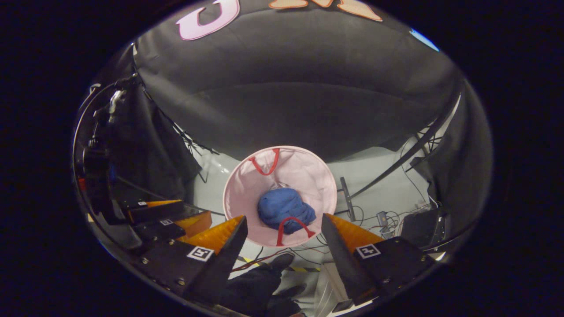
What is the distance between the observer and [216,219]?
94.4 cm

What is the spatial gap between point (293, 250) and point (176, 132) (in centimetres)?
113.3

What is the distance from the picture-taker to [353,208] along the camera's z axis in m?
0.78

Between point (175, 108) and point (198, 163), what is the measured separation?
0.82 m

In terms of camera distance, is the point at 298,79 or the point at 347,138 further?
the point at 347,138

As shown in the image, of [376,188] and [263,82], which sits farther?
[376,188]

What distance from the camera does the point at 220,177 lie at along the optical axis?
1.08 metres

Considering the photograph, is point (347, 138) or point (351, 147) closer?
point (347, 138)

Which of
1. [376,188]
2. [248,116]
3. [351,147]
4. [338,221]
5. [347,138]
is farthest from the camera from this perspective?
[376,188]

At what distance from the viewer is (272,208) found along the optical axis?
0.66 m

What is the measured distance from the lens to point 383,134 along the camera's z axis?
56.9 centimetres

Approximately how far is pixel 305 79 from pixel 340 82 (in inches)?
4.59

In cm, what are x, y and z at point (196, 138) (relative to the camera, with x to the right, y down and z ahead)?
(-58.1, -17.7, 80.0)

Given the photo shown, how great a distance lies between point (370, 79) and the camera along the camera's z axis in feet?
1.03

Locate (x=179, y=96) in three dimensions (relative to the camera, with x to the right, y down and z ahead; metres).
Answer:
(-0.481, -0.347, 0.447)

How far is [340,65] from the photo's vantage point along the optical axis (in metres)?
0.30

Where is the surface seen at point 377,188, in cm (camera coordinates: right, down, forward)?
(64.8, 20.7, 80.0)

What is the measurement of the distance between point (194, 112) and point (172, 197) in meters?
0.82

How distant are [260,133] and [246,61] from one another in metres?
0.41

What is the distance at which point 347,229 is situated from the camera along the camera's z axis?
0.11m

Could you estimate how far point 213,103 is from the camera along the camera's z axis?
1.629 ft

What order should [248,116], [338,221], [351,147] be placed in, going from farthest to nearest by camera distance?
[351,147], [248,116], [338,221]

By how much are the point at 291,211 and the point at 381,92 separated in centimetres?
69.8
